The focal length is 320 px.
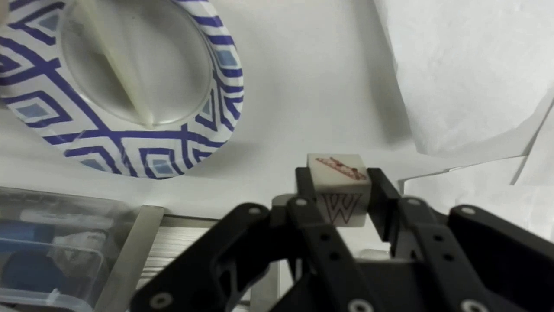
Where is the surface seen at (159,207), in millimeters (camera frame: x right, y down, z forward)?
(-120, 50, 318)

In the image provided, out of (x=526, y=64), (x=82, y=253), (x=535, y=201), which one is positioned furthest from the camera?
(x=535, y=201)

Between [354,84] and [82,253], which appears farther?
[82,253]

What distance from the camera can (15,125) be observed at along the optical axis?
262 millimetres

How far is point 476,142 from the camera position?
0.780 feet

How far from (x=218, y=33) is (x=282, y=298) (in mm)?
149

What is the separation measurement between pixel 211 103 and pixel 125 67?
62 mm

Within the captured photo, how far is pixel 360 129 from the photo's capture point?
10.46 inches

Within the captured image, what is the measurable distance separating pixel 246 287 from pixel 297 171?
2.47 inches

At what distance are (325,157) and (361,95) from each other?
0.091m

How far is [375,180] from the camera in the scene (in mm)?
152

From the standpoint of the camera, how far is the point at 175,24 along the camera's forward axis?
210 mm

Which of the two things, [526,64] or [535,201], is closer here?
[526,64]

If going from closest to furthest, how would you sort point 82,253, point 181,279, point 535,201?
point 181,279 < point 82,253 < point 535,201

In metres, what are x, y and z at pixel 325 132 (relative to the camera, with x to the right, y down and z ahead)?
(0.039, -0.021, 0.267)

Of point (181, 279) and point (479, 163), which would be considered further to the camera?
point (479, 163)

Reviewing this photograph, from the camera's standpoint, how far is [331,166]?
0.564 ft

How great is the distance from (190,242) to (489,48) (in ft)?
0.954

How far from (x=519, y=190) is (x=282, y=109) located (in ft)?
0.811

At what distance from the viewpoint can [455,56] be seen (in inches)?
8.39

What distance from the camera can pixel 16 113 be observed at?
21.2 cm

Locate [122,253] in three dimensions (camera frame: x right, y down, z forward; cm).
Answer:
(-13.5, 8.2, 27.2)

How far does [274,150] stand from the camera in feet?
0.911
